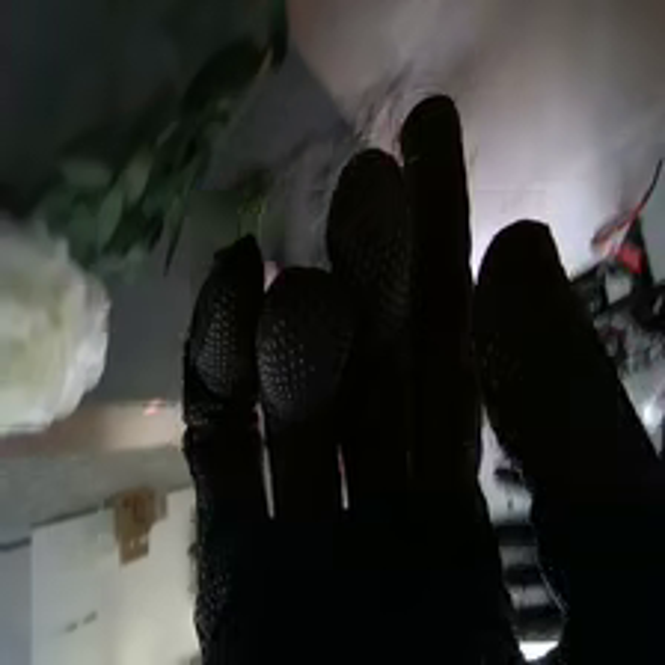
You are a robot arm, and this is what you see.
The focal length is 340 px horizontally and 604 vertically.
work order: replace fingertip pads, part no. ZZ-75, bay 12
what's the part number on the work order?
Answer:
ZZ-75
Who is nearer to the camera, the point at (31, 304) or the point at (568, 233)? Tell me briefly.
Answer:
The point at (31, 304) is nearer the lens.
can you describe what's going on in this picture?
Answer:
a dark hand-shaped gripper or gloved hand with textured fingertips fills the middle of the view. there's a whitish bloom at the left edge with green leaves above it, and a blurry, dimly lit room behind. some red and dark clutter sits off to the right.
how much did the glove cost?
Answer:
the photo doesn't show what it cost, so i can't tell.
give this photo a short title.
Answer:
dark fingers beside a white bloom
